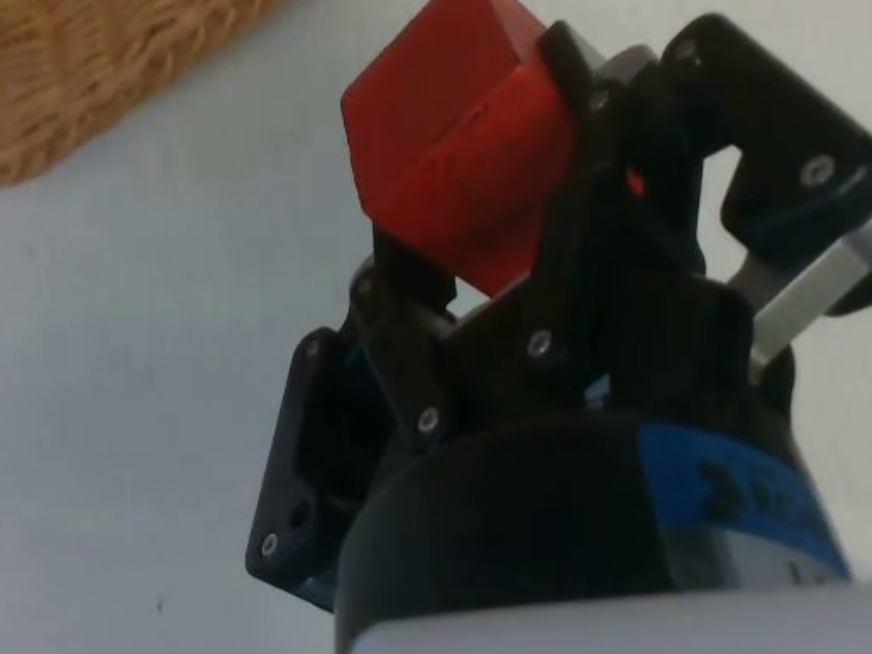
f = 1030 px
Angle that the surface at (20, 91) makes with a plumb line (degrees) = 25
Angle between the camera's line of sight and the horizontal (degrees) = 49
